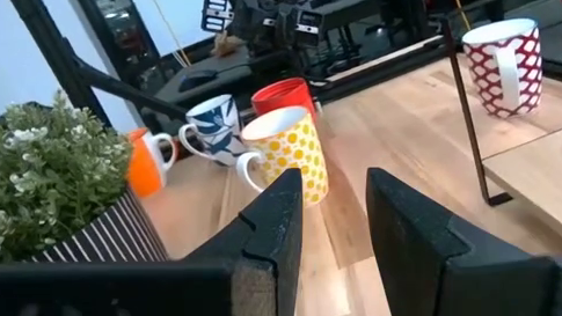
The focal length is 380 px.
Query: Which one's closer to the fingers, the handle at column 253, row 154 or the red mug at column 502, row 43? Reply in plain English.
Result: Considering the handle at column 253, row 154 and the red mug at column 502, row 43, the one nearest the gripper tips turns out to be the handle.
Query: Is the gripper going to be short of the patterned mug at column 278, row 136 even after moving 50 centimeters in the direction it points? Yes or no?
Result: No.
Query: How far do the fingertips need to slide left or right to match up with the patterned mug at column 278, row 136 in centimeters? Reply in plain English.
Result: With respect to the gripper tips, the lateral displacement of the patterned mug at column 278, row 136 is 3.6 centimeters to the left.
